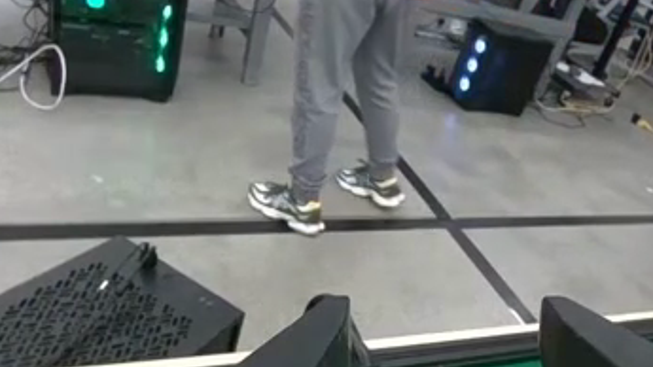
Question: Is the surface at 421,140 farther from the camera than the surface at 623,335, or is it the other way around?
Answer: the surface at 421,140

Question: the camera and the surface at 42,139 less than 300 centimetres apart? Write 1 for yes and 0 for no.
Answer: 1

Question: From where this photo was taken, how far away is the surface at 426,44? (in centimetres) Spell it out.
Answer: three hundred sixty-nine centimetres

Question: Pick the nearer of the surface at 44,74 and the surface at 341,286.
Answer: the surface at 341,286

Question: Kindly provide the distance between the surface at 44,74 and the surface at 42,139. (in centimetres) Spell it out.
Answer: fifty-two centimetres

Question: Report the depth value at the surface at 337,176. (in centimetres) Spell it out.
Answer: two hundred forty-six centimetres

